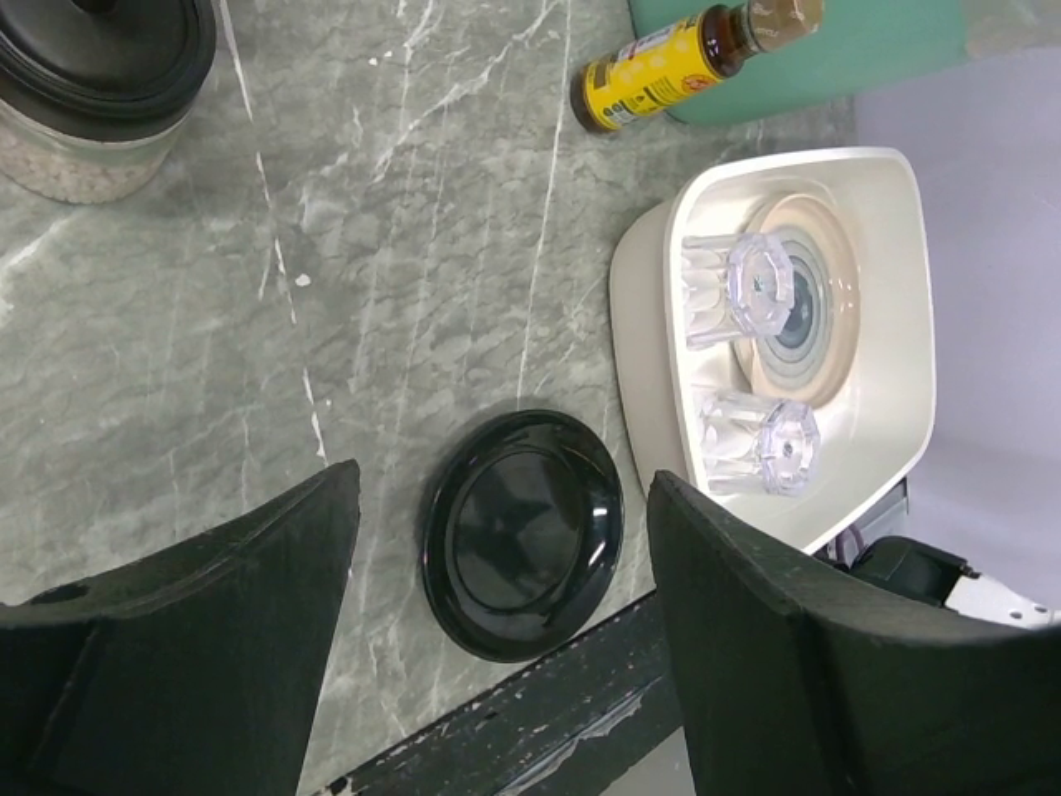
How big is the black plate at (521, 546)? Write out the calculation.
True span ≈ 14.8 cm
Opposite edges: (522, 412), (522, 660)
Apparent span = 660 - 412 = 248 px
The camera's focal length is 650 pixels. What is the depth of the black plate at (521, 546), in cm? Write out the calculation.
Distance = focal length * true span / apparent span = 650 * 14.8 / 248 = 38.8 cm
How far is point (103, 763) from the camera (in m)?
0.065
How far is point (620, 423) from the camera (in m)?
0.454
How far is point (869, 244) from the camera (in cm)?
59.5
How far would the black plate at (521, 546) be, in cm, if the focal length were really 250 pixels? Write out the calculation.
Distance = focal length * true span / apparent span = 250 * 14.8 / 248 = 14.9 cm
